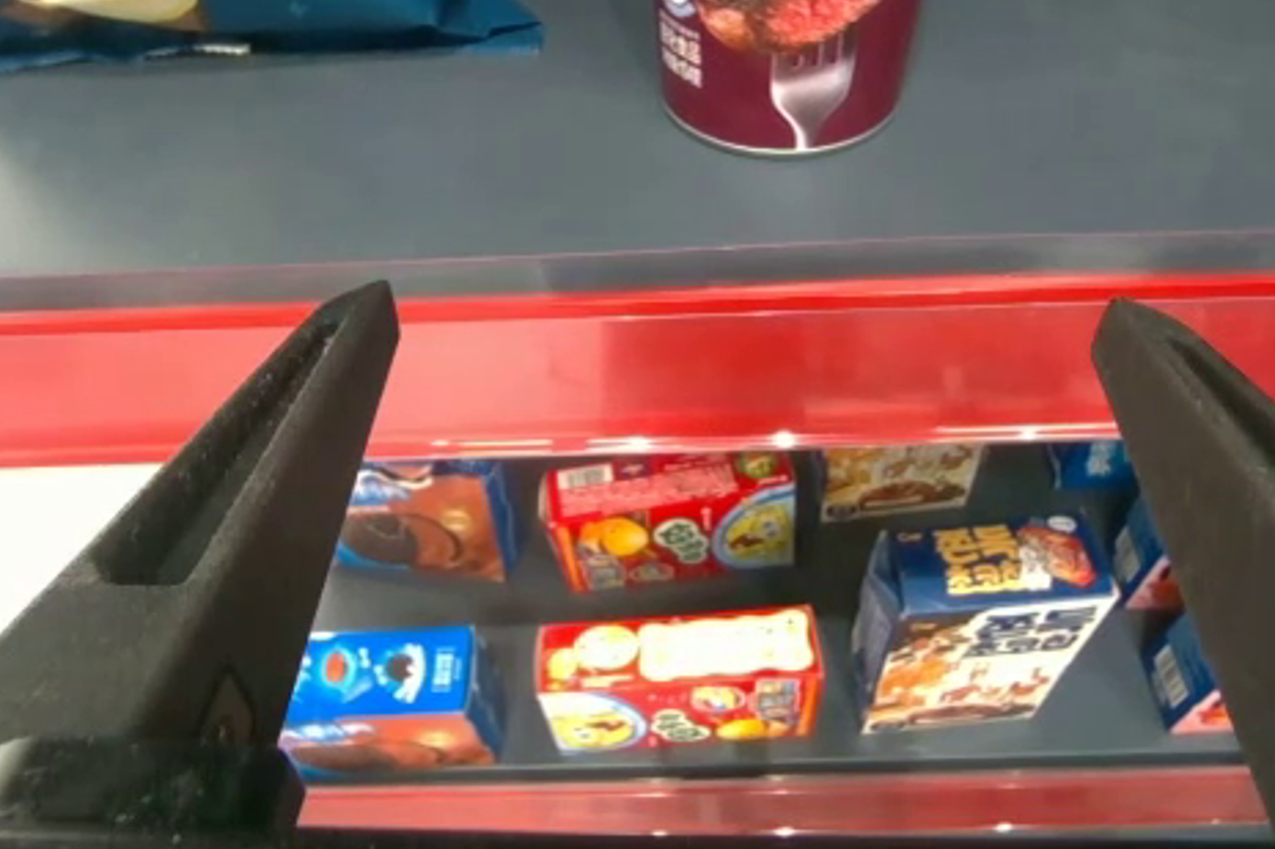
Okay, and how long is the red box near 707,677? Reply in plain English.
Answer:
At full length, the red box near 707,677 measures close to 144 mm.
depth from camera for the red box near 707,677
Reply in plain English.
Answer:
The distance from the camera to the red box near 707,677 is 449 mm.
